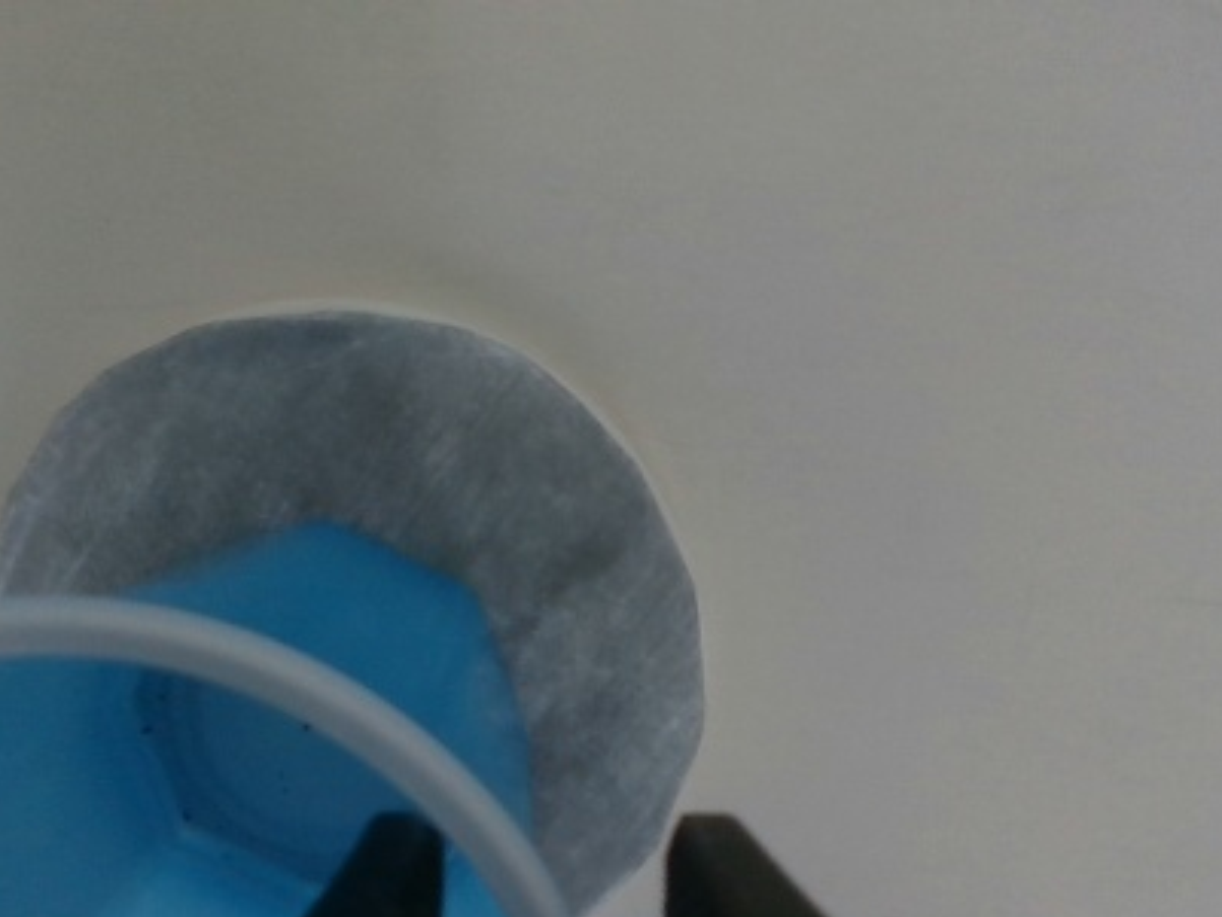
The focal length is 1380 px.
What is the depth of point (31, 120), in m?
0.169
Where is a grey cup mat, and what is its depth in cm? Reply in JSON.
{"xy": [415, 458], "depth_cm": 16.9}
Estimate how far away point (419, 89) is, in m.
0.164
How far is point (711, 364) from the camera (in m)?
0.168
